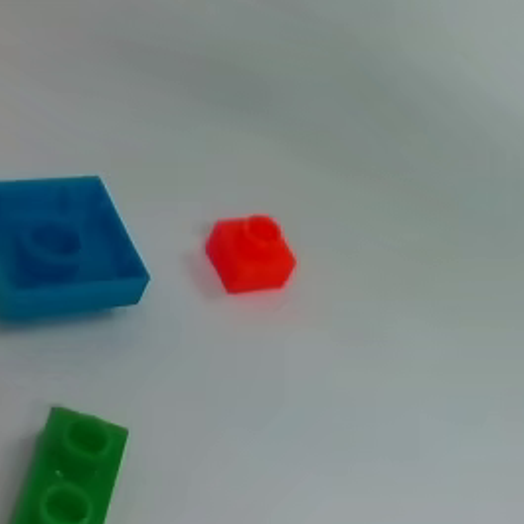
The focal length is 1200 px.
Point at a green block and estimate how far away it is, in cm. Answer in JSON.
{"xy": [62, 507], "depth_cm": 21.6}
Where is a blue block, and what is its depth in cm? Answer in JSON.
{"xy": [48, 248], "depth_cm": 25.7}
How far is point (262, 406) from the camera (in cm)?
26.3
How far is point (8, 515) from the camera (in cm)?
22.1
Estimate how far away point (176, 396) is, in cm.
25.5
